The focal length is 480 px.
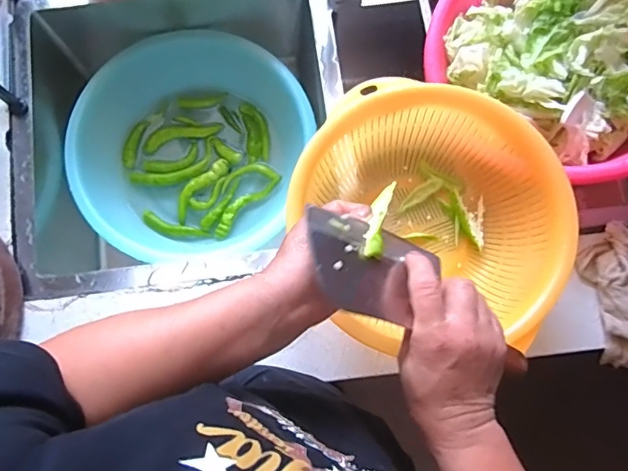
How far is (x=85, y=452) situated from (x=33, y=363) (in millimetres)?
109

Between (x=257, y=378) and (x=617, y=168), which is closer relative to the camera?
(x=257, y=378)

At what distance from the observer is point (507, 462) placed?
1.138 feet

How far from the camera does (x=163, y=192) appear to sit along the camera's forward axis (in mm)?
744

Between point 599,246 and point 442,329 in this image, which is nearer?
point 442,329

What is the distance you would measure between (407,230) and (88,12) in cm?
60.4

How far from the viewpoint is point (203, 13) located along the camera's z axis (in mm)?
667

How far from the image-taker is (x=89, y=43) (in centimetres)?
76.7

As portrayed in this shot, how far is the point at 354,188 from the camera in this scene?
583mm

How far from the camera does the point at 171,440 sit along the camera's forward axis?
0.832ft

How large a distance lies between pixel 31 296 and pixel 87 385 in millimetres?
275

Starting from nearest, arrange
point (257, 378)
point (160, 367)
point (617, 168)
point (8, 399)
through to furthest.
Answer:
point (8, 399), point (160, 367), point (257, 378), point (617, 168)

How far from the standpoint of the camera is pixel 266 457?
27.0cm

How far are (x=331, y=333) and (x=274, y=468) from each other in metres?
0.288

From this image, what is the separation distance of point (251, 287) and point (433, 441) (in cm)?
17.7

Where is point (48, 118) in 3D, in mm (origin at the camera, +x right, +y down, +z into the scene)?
(-362, -158, 634)

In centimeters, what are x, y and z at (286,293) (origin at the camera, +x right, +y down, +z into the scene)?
(-2.0, 4.2, 35.0)

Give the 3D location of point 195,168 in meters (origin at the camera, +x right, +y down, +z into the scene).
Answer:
(-0.184, -0.104, 0.738)

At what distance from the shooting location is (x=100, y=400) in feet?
1.066

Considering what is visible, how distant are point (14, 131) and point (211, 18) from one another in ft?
1.008

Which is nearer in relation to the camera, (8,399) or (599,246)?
(8,399)

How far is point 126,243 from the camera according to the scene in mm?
670

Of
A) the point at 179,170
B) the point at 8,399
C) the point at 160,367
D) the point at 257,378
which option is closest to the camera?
the point at 8,399
